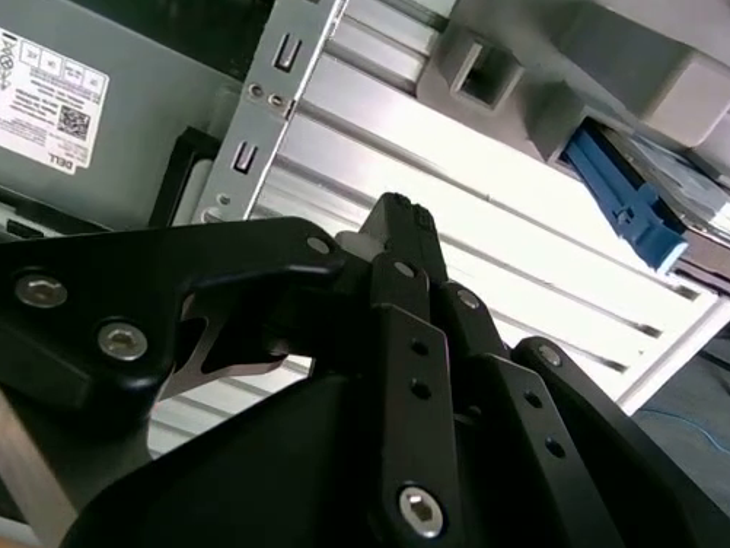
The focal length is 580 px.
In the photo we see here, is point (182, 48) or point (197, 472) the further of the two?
point (182, 48)

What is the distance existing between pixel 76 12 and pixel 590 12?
0.836 ft

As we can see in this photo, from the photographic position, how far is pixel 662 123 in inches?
8.27

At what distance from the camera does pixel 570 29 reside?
321mm

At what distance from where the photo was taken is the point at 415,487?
6.8 cm

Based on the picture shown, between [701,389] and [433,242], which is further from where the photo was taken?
[701,389]

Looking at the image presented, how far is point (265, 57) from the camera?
0.17 metres

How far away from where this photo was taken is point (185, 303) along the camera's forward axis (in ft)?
0.29

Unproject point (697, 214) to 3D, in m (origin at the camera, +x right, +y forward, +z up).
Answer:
(0.136, 0.236, 0.024)

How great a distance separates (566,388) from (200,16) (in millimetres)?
205

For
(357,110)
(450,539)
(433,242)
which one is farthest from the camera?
(357,110)

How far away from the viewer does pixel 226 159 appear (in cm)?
19.2

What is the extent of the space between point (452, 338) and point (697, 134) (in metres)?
0.16

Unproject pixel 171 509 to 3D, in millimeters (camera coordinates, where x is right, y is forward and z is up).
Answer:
(-20, 60, -25)

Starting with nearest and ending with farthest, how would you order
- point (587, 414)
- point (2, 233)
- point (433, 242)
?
point (587, 414)
point (433, 242)
point (2, 233)

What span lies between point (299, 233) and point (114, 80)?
0.12m

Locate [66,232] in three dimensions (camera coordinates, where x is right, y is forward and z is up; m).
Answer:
(-0.114, 0.217, 0.016)

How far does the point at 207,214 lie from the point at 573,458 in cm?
15.6

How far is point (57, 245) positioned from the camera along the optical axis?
0.266 ft

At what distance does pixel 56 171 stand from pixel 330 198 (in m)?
0.20

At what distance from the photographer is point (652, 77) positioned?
8.40 inches

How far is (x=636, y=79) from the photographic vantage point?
22.9 cm

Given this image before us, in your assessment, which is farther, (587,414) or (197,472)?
(587,414)
